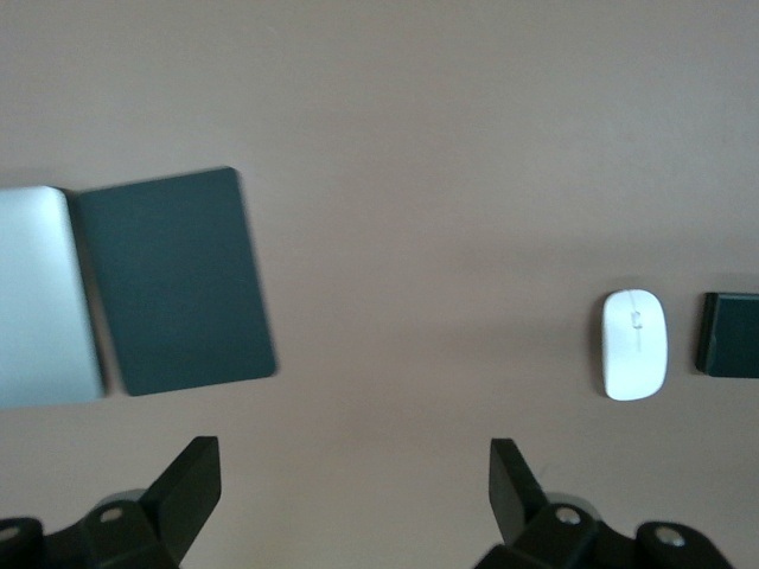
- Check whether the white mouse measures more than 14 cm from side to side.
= no
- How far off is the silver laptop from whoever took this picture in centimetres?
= 45
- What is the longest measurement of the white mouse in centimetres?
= 11
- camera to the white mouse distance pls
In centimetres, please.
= 44
